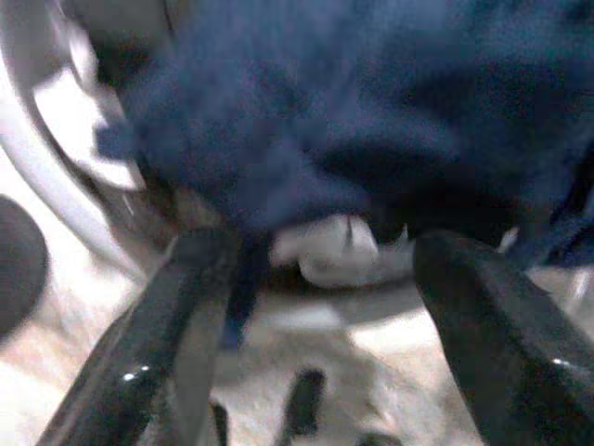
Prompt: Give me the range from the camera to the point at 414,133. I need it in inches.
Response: 3.6 inches

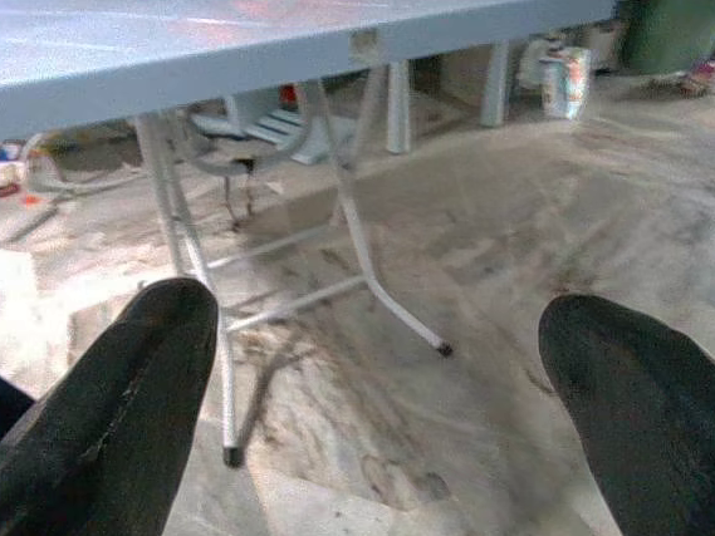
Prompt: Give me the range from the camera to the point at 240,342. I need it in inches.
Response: 44.6 inches

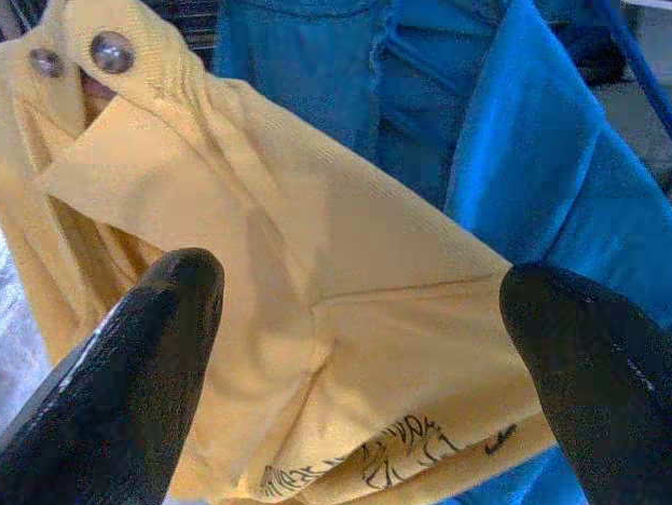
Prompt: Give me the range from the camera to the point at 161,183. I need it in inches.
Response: 5.8 inches

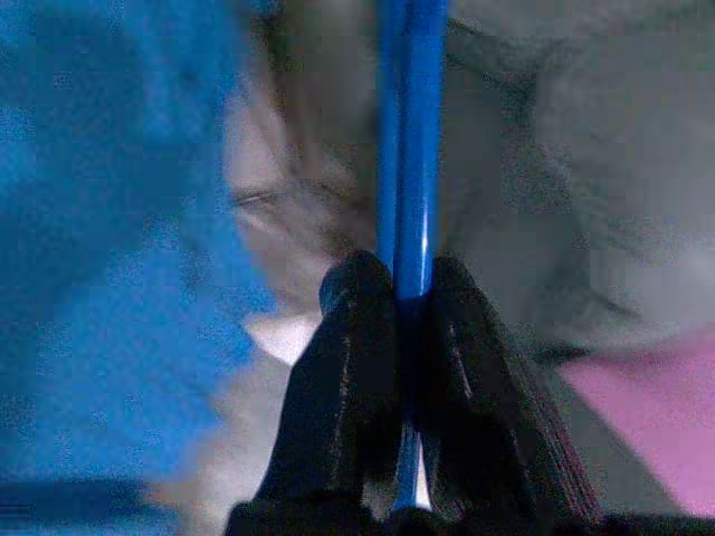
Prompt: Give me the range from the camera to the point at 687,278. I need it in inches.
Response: 11.1 inches

